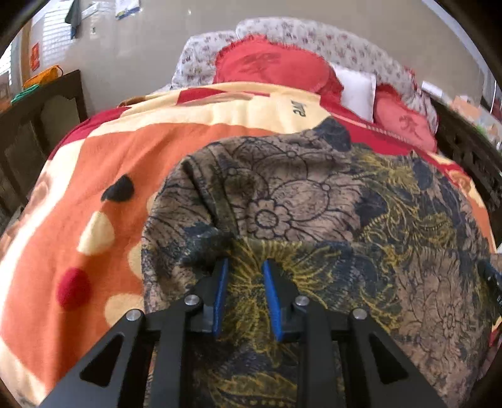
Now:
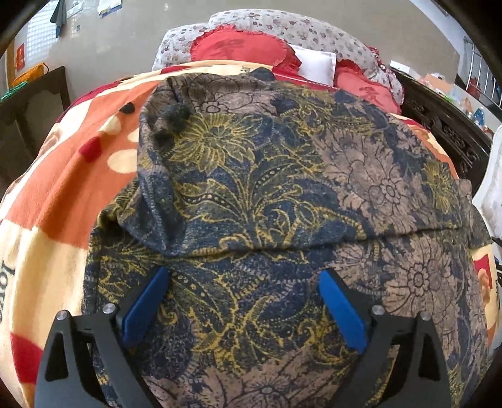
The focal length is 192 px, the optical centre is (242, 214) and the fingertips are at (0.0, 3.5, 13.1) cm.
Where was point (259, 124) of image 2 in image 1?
[335, 262]
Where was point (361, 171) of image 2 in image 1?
[432, 307]
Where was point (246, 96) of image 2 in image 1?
[319, 191]
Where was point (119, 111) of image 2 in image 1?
[110, 195]
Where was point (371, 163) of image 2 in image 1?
[442, 288]
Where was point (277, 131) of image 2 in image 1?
[357, 272]
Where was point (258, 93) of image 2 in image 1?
[336, 182]
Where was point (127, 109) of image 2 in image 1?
[121, 192]
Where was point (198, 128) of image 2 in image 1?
[243, 267]
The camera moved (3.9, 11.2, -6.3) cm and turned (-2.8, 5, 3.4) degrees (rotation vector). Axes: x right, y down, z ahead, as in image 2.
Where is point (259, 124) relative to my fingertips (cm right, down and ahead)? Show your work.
Match in image 1: (335, 262)
Lens distortion: too large to triangulate
Depth ~ 18.1 cm
Right of the camera ~ 1.7 cm
Down from the camera ~ -9.2 cm
From the fingertips = (right, down, depth) - fingertips = (1.7, -9.2, 18.1) - (0.0, 3.5, 13.1) = (1.7, -12.7, 5.0) cm
Is that point where the fingertips would close? no
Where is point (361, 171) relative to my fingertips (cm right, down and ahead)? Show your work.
Match in image 1: (432, 307)
Lens distortion: too large to triangulate
Depth ~ 16.9 cm
Right of the camera ~ 12.4 cm
Down from the camera ~ -4.4 cm
From the fingertips = (right, down, depth) - fingertips = (12.4, -4.4, 16.9) - (0.0, 3.5, 13.1) = (12.4, -7.9, 3.8) cm
Is that point where the fingertips would close? no
